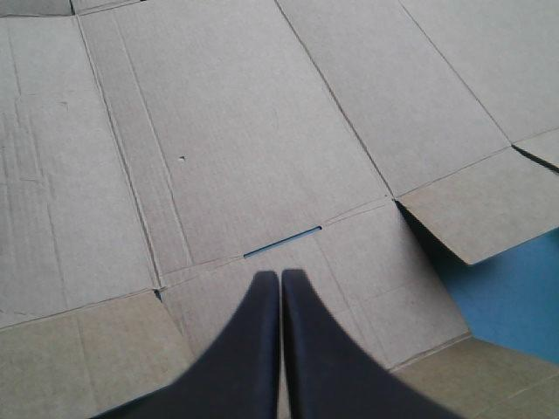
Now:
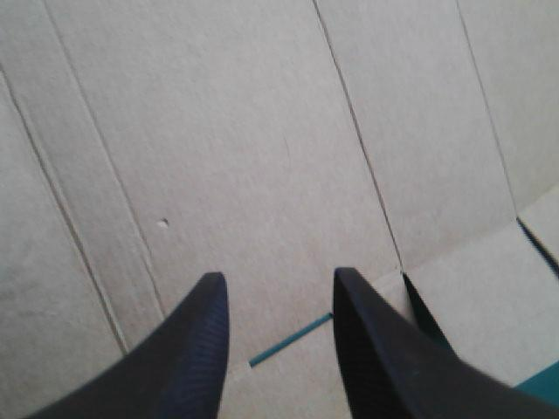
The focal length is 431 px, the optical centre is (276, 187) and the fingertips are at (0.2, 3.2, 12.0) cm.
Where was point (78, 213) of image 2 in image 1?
[128, 152]
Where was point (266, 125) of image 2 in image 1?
[259, 101]
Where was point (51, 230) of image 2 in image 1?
[111, 159]
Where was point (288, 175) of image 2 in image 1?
[277, 130]
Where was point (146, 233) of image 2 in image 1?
[169, 164]
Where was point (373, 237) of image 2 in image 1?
[358, 172]
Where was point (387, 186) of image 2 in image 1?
[367, 134]
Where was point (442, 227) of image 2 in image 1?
[427, 159]
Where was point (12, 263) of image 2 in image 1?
[84, 172]
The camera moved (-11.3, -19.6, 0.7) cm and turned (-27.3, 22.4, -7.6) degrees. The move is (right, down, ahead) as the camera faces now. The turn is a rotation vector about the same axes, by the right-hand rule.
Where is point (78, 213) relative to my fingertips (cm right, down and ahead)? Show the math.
Match in image 1: (128, 152)
Lens distortion: small
Without the rotation = (128, 152) rotated by (27.3, -22.4, 7.6) degrees = (-146, -182)
Disparity in y = -182 − 213 = -395 px
Pixels from centre = -182 − 187 = -369 px
Depth = (focal length × move down − pixels from centre × move ahead) ÷ disparity = (431 × (-19.6) − (-369) × 0.7) ÷ (-395) = (-8447.6 − (-258.3)) ÷ (-395) = -8189.3 ÷ (-395) = 20.7 cm
Right of the camera = (x − centre x) × depth ÷ focal length = (78 − 276) × 20.7 ÷ 431 = -9.5 cm
Down from the camera = (y − centre y) × depth ÷ focal length = (213 − 187) × 20.7 ÷ 431 = 1.2 cm
Offset = (right, down, depth) − fingertips = (-9.5, 1.2, 20.7) − (0.2, 3.2, 12.0) = (-9.7, -2.0, 8.7) cm
Between the fingers? no
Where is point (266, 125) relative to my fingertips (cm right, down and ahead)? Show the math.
Match in image 1: (259, 101)
Lens distortion: small
Without the rotation = (259, 101) rotated by (27.3, -22.4, 7.6) degrees = (78, -203)
Disparity in y = -203 − 125 = -328 px
Pixels from centre = -203 − 187 = -390 px
Depth = (focal length × move down − pixels from centre × move ahead) ÷ disparity = (431 × (-19.6) − (-390) × 0.7) ÷ (-328) = (-8447.6 − (-273)) ÷ (-328) = -8174.6 ÷ (-328) = 24.9 cm
Right of the camera = (x − centre x) × depth ÷ focal length = (266 − 276) × 24.9 ÷ 431 = -0.6 cm
Down from the camera = (y − centre y) × depth ÷ focal length = (125 − 187) × 24.9 ÷ 431 = -3.6 cm
Offset = (right, down, depth) − fingertips = (-0.6, -3.6, 24.9) − (0.2, 3.2, 12.0) = (-0.8, -6.8, 12.9) cm
Between the fingers? no
